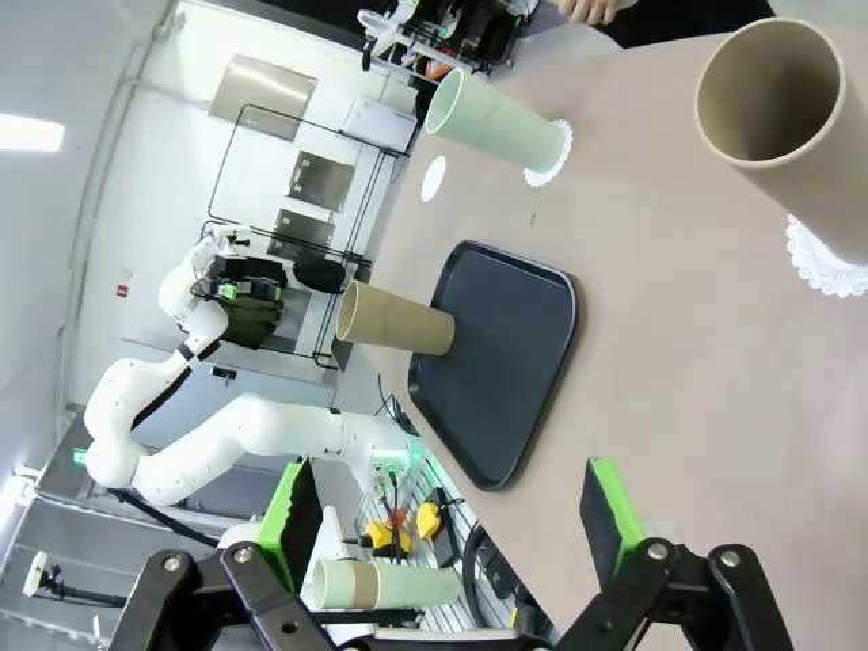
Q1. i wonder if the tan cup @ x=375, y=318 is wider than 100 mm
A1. no

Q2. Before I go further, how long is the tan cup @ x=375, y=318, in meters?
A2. 0.168 m

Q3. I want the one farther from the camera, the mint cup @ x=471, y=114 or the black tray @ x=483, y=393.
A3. the black tray

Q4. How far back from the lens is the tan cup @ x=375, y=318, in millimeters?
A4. 648 mm

